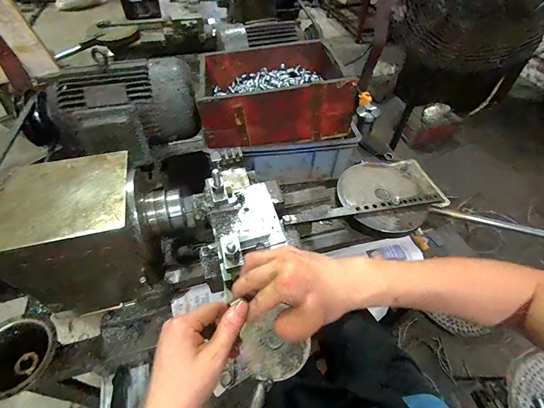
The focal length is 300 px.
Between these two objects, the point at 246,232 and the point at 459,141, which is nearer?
the point at 246,232

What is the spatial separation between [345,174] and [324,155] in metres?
0.127

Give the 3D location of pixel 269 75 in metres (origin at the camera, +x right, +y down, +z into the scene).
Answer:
(-0.006, -0.342, 0.792)

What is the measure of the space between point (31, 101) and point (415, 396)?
95.9 cm

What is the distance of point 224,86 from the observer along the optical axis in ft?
2.759

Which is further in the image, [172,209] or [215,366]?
[172,209]

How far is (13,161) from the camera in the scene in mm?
1494

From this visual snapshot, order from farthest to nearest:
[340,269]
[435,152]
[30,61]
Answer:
[435,152] → [30,61] → [340,269]

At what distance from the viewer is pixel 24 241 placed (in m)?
0.361

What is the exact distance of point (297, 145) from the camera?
2.454 ft

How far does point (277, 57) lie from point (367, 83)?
70.08 inches

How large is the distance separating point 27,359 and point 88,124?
0.446m

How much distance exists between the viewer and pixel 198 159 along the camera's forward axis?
718 millimetres

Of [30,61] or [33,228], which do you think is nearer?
[33,228]

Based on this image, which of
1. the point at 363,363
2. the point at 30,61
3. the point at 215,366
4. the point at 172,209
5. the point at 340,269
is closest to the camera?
the point at 215,366

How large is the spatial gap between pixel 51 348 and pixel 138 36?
1.142 meters

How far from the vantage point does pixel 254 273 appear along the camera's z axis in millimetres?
294

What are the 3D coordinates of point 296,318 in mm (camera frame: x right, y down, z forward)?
(22, 103, 268)

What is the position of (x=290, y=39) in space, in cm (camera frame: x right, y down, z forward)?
(6.0, -53.2, 96.2)

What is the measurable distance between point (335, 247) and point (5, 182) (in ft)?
1.801

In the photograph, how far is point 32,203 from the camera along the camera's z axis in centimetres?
40.6

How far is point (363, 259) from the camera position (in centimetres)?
30.9

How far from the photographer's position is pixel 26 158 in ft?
5.011
